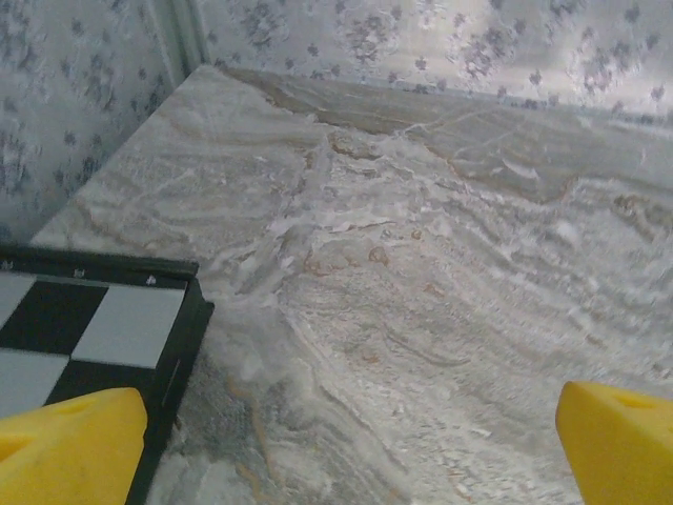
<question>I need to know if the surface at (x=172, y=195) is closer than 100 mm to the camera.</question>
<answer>no</answer>
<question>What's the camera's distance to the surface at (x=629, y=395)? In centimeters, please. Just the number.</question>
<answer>8.1</answer>
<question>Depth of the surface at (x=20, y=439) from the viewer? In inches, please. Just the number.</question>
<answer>2.8</answer>
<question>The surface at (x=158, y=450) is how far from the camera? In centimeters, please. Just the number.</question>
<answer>19.1</answer>
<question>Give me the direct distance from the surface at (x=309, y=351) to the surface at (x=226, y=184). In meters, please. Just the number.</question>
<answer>0.159</answer>
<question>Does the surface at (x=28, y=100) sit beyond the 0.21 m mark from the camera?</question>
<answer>yes</answer>
